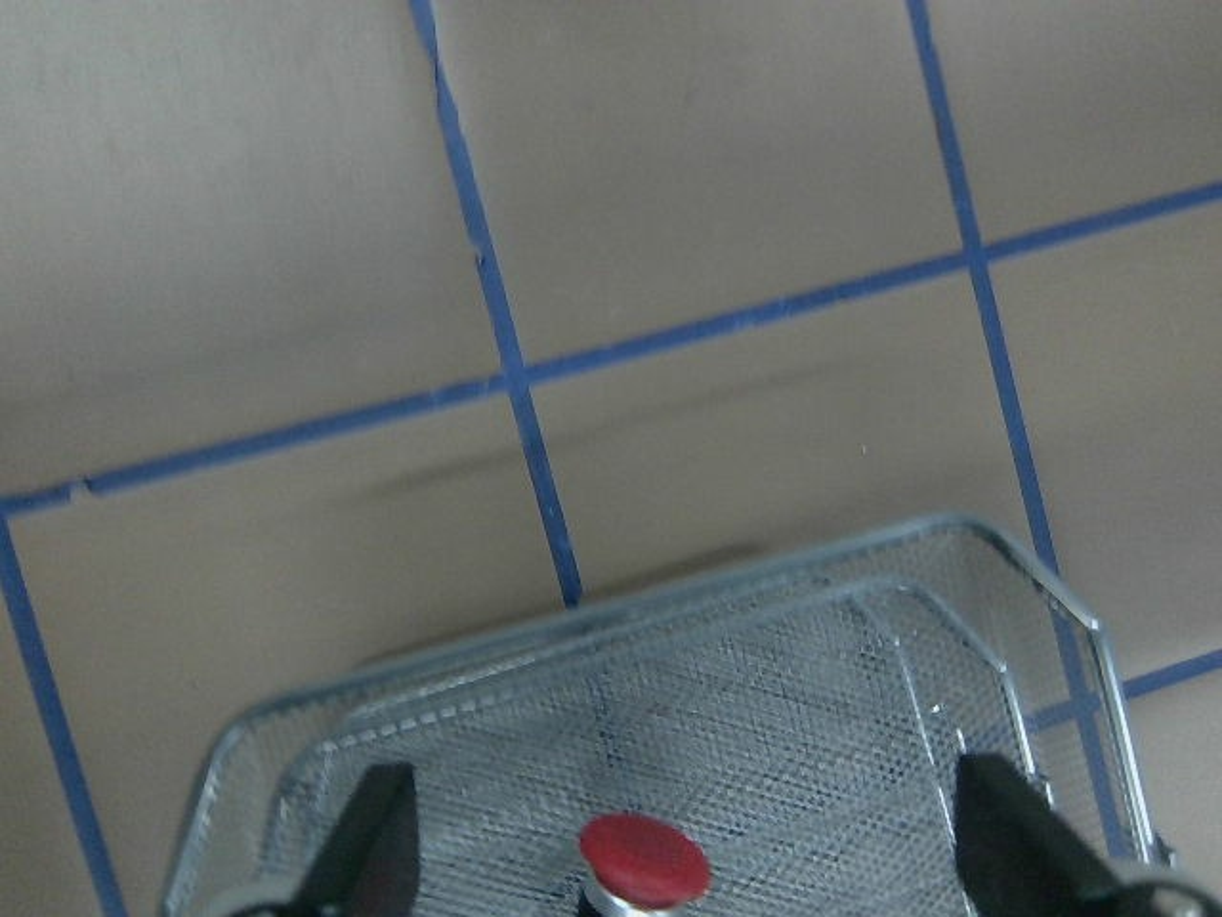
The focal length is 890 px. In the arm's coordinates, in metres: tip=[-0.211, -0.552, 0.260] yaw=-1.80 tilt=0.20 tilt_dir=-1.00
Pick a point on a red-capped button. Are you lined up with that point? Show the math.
Red-capped button: pixel (642, 858)
Going straight down, the gripper lands at: (565, 600)
Error right in the picture ≈ 0.017 m
Error up in the picture ≈ -0.078 m
Picture right, in the arm's axes = (cos(yaw), sin(yaw)) = (cos(-1.80), sin(-1.80)) = (-0.227, -0.974)
Picture up, in the arm's axes = (-sin(yaw), cos(yaw)) = (0.974, -0.227)
Move = error right × picture right + error up × picture up = 0.017 × (-0.227, -0.974) + (-0.078) × (0.974, -0.227) = (-0.080, 0.001) m
Goal = tip + move = (-0.211, -0.552) + (-0.080, 0.001) = (-0.291, -0.551) m
Length of the move = √((-0.080)² + 0.001²) = 0.080 m
Lined up (within 0.02 m)? 0.080 ≥ 0.02, so no
